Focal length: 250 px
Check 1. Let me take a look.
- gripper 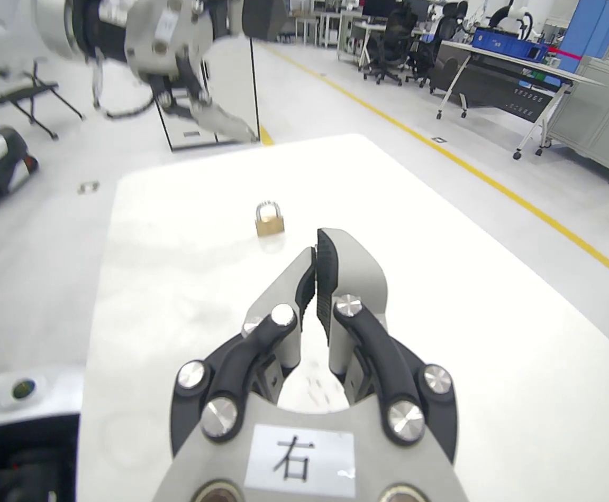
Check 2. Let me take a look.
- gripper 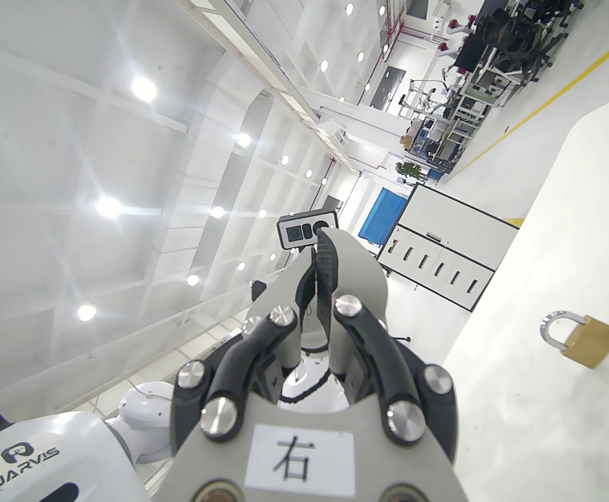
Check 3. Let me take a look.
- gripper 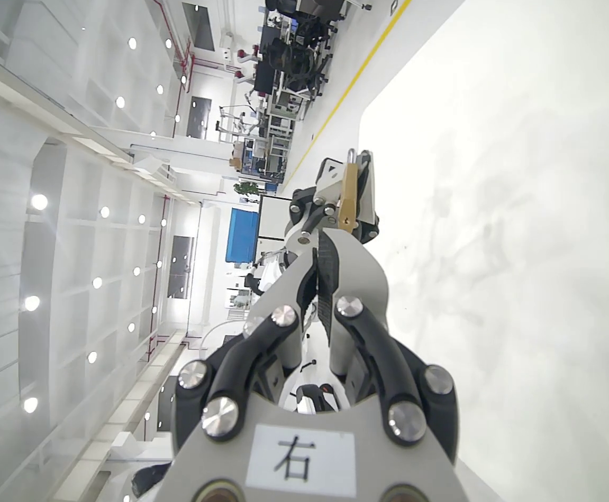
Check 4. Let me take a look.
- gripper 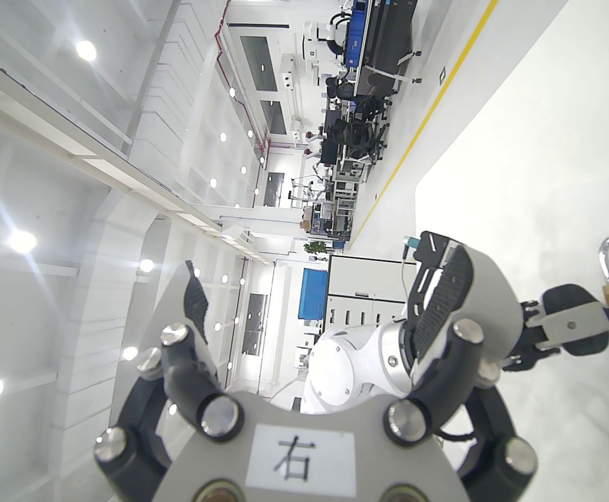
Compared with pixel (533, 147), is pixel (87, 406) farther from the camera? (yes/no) Yes.
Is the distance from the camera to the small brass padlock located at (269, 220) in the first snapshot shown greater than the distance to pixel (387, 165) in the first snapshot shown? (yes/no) No.
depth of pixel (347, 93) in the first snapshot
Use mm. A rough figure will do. Pixel (347, 93) in the first snapshot appears at a camera distance of 3550 millimetres.
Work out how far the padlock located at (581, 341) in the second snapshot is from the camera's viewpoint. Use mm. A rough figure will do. The estimated depth of the padlock located at (581, 341) in the second snapshot from the camera is 203 millimetres.
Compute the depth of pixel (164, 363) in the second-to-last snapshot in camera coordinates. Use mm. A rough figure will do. Relative to the camera, pixel (164, 363) in the second-to-last snapshot sits at a depth of 6528 millimetres.
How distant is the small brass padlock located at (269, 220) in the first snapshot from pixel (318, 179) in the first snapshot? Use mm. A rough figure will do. A string stretched from pixel (318, 179) in the first snapshot to the small brass padlock located at (269, 220) in the first snapshot would measure 184 millimetres.
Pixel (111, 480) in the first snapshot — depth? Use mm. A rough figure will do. Pixel (111, 480) in the first snapshot is at a depth of 204 millimetres.
